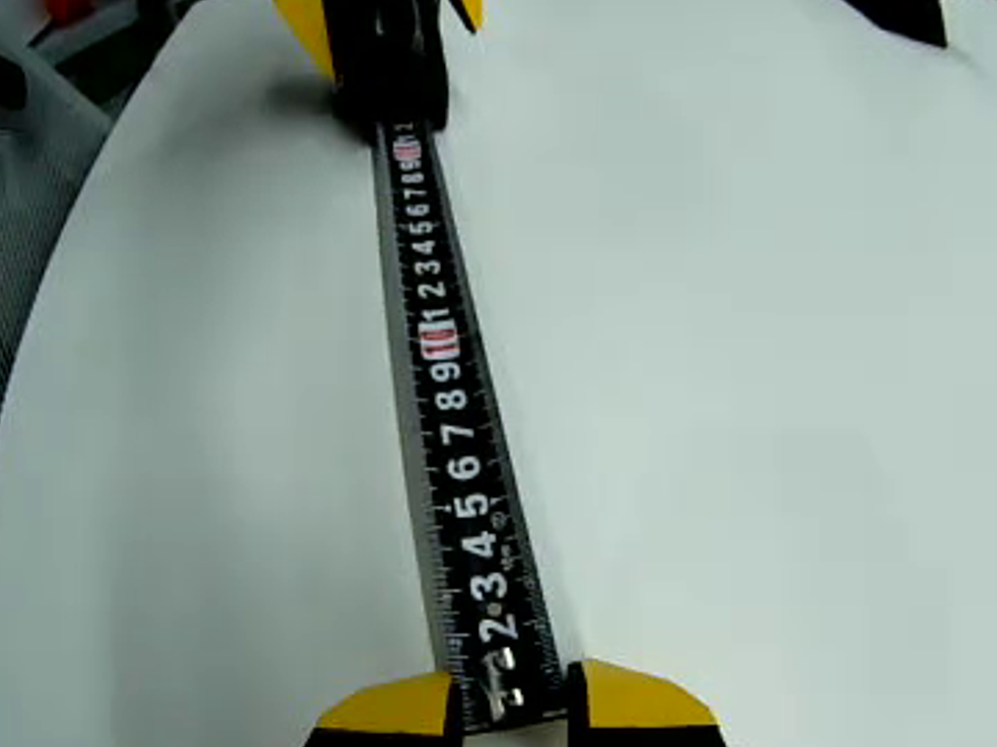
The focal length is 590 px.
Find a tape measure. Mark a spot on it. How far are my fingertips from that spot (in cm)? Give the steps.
Where the fingertips would meet: pixel (534, 648), depth ≈ 12.5 cm
Tape measure: pixel (483, 582), depth ≈ 12.5 cm
Forward = object depth - fingertip depth = 12.5 - 12.5 = 0.0 cm
Right of the fingertips ≈ -1.1 cm
Down from the fingertips ≈ -1.7 cm
Total distance = √(forward² + right² + down²) = √(0.0² + (-1.1)² + (-1.7)²) = 2.0 cm
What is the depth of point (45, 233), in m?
0.247
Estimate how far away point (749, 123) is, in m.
0.243
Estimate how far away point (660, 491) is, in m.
0.151
